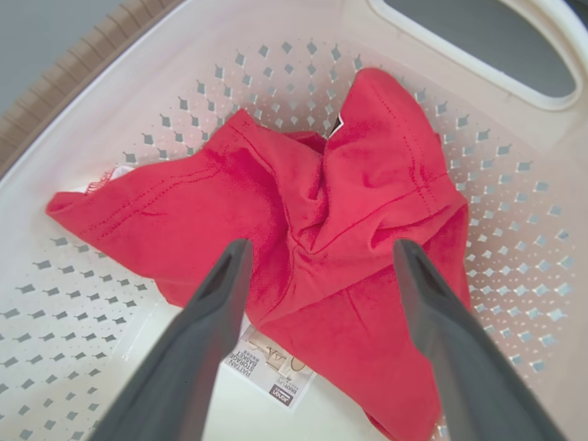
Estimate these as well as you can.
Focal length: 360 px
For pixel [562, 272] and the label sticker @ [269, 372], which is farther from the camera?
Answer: The label sticker @ [269, 372]
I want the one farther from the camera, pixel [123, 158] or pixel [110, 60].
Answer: Pixel [123, 158]
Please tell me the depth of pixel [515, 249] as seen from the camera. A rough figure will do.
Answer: About 183 mm
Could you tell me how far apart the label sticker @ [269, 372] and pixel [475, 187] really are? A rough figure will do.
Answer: About 178 mm
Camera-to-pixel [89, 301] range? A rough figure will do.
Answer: About 209 mm
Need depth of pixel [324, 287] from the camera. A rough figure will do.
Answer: About 174 mm
